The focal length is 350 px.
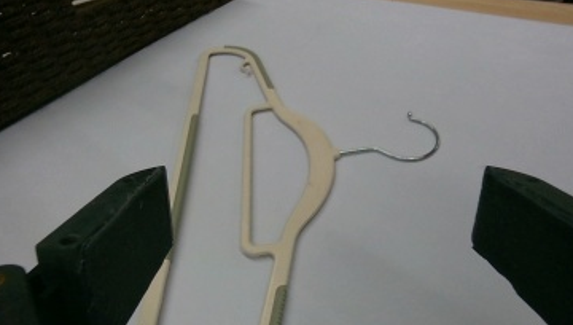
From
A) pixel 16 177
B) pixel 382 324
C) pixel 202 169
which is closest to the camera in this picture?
pixel 382 324

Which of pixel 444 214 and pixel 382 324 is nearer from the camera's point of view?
pixel 382 324

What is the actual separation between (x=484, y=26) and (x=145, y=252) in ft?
1.320

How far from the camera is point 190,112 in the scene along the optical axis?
332 millimetres

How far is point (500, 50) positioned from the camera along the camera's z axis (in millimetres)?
325

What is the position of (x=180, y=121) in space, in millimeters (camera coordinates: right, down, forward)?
(-101, -39, 331)

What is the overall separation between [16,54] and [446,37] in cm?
44.5

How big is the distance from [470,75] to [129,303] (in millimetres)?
323

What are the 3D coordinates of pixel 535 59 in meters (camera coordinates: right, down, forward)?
(0.224, -0.092, 0.306)

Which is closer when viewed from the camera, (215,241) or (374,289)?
(374,289)

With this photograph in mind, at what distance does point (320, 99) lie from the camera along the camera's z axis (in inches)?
12.53

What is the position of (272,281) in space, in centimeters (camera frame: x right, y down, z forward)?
(-0.8, 6.9, 20.2)

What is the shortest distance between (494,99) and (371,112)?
0.099 metres

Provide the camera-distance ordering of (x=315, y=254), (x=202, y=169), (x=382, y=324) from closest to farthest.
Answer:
(x=382, y=324) < (x=315, y=254) < (x=202, y=169)

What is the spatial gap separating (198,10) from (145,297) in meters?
0.414

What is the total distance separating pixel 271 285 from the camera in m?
0.200

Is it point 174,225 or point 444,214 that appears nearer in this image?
point 444,214

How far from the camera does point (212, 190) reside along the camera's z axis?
0.263 m

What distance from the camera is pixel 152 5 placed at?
439mm

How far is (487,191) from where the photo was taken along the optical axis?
0.090 m

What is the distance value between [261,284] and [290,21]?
13.74 inches

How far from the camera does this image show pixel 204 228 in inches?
9.42

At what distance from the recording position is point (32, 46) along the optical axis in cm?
36.2
